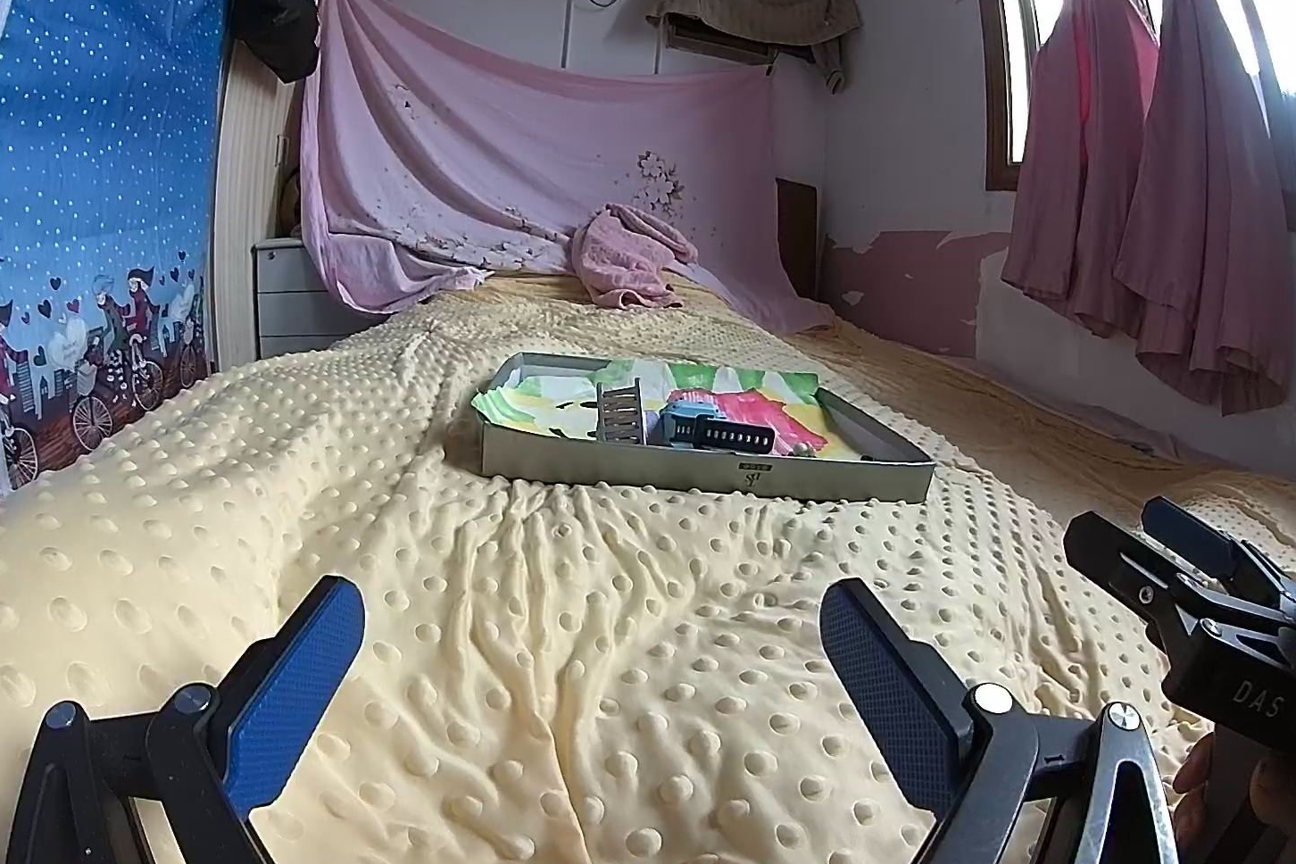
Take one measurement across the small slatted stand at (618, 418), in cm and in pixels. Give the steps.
Physical size ~ 3.7 cm
Edge pixels: (616, 388), (620, 442)
Size in the image = sqrt((620 - 616)**2 + (442 - 388)**2) = 54 px
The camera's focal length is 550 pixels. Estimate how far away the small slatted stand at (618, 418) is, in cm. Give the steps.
Depth = focal length * physical size / size in the image = 550 * 3.7 / 54 = 37.7 cm
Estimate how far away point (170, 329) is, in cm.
82.6
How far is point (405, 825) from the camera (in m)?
0.134
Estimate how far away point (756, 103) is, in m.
1.763
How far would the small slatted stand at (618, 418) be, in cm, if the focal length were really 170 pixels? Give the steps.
Depth = focal length * physical size / size in the image = 170 * 3.7 / 54 = 11.6 cm
